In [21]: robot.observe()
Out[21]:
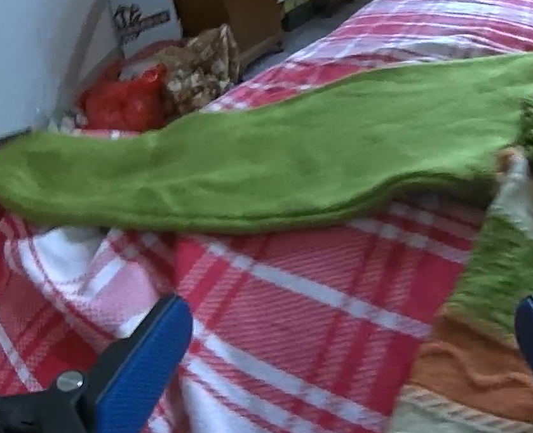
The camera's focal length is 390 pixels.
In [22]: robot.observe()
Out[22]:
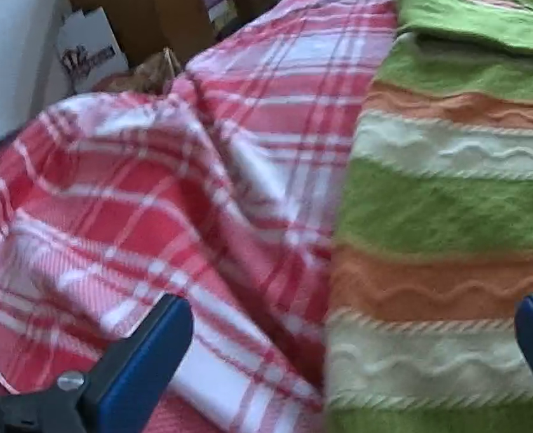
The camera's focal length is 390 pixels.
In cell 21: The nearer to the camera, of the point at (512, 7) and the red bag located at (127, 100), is the point at (512, 7).
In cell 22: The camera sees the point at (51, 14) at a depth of 145.2 centimetres.
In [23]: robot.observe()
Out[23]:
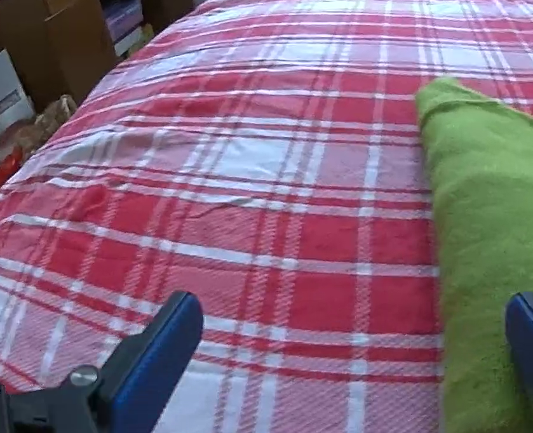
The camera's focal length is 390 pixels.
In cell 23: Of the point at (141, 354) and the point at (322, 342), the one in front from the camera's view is the point at (141, 354).
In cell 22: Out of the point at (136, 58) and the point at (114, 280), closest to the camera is the point at (114, 280).
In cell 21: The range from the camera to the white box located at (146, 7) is 145.5 centimetres.
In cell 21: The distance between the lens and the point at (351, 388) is 13.6 centimetres.
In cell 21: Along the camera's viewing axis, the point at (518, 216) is 14.5 centimetres out.
